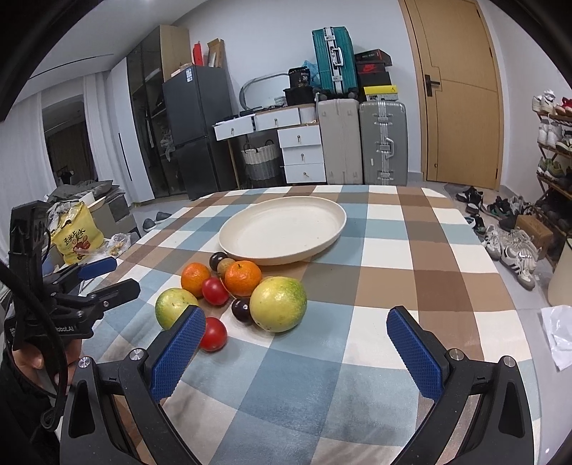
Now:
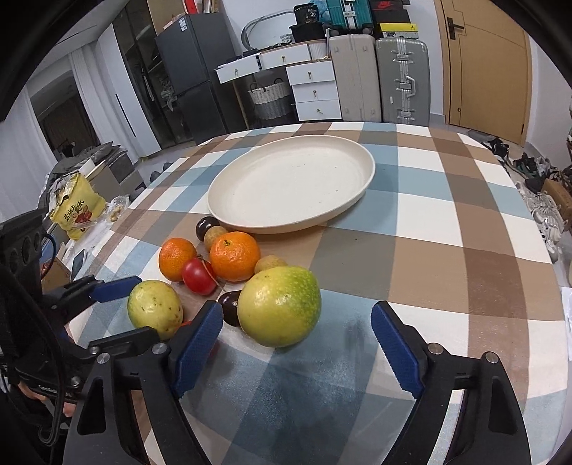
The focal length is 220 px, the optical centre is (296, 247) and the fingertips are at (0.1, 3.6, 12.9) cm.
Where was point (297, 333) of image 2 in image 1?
[291, 315]
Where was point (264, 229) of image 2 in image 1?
[265, 260]
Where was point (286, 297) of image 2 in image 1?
[284, 290]
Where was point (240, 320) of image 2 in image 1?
[252, 309]
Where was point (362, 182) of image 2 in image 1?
[337, 229]
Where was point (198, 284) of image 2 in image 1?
[214, 295]
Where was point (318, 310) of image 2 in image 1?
[305, 303]
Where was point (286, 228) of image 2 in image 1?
[281, 260]
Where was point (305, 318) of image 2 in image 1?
[296, 304]
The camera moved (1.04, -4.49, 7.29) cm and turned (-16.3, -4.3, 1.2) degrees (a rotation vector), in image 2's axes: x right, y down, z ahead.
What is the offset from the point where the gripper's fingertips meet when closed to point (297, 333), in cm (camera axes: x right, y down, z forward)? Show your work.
Same point in image 1: (291, 315)
Lens distortion: small
With the camera's turn undone = (291, 315) rotated by (16.3, 4.3, -1.2) degrees = (308, 250)
Shift in y = 250 - 333 = -83 px
Pixels from centre = 250 - 247 = 3 px
Depth = (focal length * move down - pixels from centre * move ahead) / shift = (220 * (-4.49) - 3 * 7.29) / (-83) = (-987.8 - 21.87) / (-83) = -1009.67 / (-83) = 12.2 cm
Right of the camera: about 0.1 cm
Down from the camera: about 5.0 cm
From the fingertips = (right, down, depth) - fingertips = (0.1, 5.0, 12.2) - (0.1, 3.6, 12.9) = (0.0, 1.4, -0.7) cm
Between the fingers? maybe
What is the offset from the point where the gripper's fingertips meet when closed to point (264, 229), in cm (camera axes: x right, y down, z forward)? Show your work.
Same point in image 1: (265, 260)
Lens distortion: small
With the camera's turn undone = (265, 260) rotated by (16.3, 4.3, -1.2) degrees = (281, 197)
Shift in y = 197 - 229 = -32 px
Pixels from centre = 197 - 247 = -50 px
Depth = (focal length * move down - pixels from centre * move ahead) / shift = (220 * (-4.49) - (-50) * 7.29) / (-32) = (-987.8 - (-364.5)) / (-32) = -623.3 / (-32) = 19.5 cm
Right of the camera = (x - centre x) * depth / focal length = (264 - 296) * 19.5 / 220 = -2.8 cm
Down from the camera = (y - centre y) * depth / focal length = (229 - 247) * 19.5 / 220 = -1.6 cm
From the fingertips = (right, down, depth) - fingertips = (-2.8, -1.6, 19.5) - (0.1, 3.6, 12.9) = (-2.9, -5.2, 6.6) cm
Between the fingers? no
